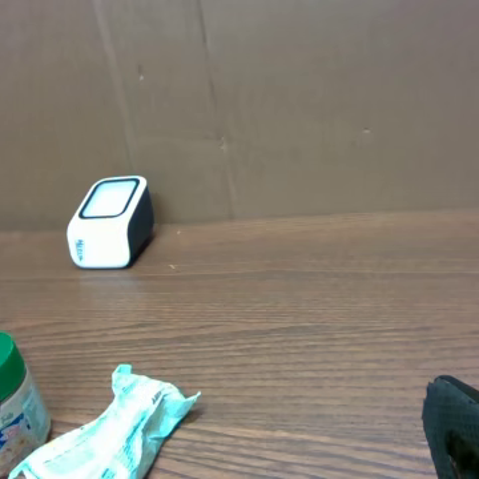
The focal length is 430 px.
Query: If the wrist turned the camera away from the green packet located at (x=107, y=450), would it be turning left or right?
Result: Right.
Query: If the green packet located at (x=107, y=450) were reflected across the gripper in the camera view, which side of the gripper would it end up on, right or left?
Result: Right.
